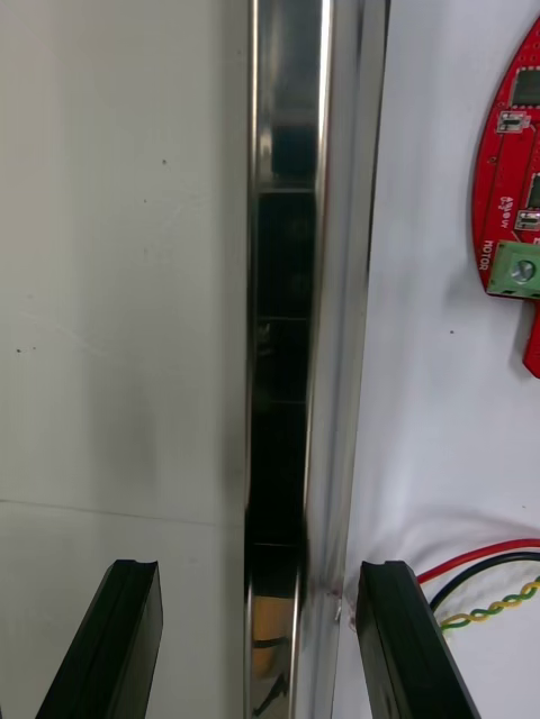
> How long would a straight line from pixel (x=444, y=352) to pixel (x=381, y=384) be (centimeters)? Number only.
1.5
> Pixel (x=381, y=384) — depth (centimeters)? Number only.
10.2
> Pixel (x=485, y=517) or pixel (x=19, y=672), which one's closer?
pixel (x=485, y=517)
